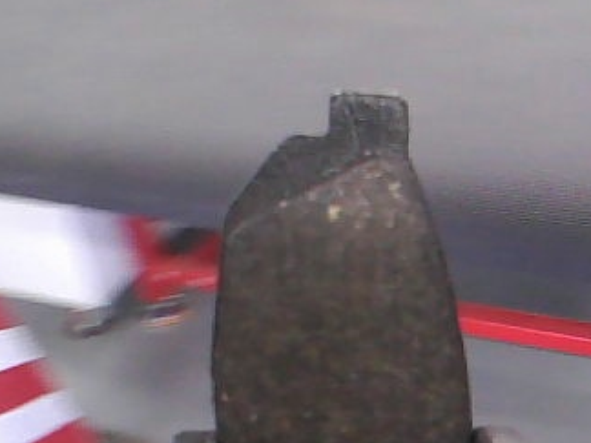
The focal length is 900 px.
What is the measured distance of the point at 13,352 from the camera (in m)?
1.27

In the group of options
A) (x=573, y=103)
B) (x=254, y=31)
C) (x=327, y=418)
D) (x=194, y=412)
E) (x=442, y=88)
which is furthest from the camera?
(x=194, y=412)

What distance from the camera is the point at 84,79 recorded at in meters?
0.88

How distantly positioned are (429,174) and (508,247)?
81 millimetres

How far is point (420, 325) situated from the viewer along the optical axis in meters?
0.12

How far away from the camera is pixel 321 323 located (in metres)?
0.12

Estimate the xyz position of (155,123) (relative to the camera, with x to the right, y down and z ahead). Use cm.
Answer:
(-11.9, -8.4, 78.2)

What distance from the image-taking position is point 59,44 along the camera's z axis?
3.146 ft

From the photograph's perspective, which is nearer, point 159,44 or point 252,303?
point 252,303

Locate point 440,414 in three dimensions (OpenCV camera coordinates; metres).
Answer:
(0.019, 0.025, 0.114)

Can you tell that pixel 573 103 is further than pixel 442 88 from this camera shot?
No

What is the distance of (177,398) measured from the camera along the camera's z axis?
1700 mm

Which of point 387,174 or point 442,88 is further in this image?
point 442,88

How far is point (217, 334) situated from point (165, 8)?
917 mm

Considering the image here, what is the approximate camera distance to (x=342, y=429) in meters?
0.12

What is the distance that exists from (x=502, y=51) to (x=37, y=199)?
0.43m

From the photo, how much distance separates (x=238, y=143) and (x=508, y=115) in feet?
0.71

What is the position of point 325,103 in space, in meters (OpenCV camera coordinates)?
(0.025, -0.099, 0.759)

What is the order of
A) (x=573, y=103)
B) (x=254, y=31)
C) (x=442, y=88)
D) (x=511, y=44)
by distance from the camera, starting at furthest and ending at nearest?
(x=254, y=31) > (x=511, y=44) > (x=442, y=88) > (x=573, y=103)

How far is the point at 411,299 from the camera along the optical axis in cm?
11.8

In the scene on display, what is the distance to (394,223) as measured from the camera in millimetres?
119

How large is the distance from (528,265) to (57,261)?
4.296 feet

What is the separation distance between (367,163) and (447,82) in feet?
2.16
